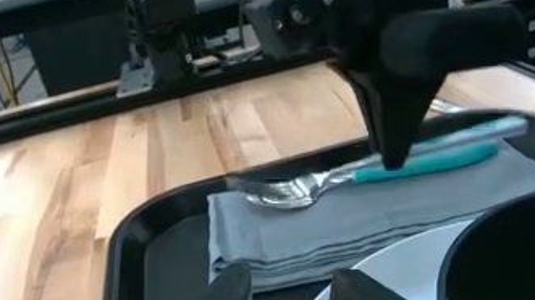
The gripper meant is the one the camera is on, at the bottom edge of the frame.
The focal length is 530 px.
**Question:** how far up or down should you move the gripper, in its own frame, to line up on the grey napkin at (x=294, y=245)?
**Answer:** Move 10 cm down.

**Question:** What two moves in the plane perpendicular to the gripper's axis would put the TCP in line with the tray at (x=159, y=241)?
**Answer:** You'd move 8 cm left and 12 cm down.

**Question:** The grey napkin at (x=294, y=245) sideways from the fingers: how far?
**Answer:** 2 cm right.

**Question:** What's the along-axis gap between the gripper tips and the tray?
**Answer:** I'd say 27 cm.

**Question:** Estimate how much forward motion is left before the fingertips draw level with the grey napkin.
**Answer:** The grey napkin is 22 cm ahead.

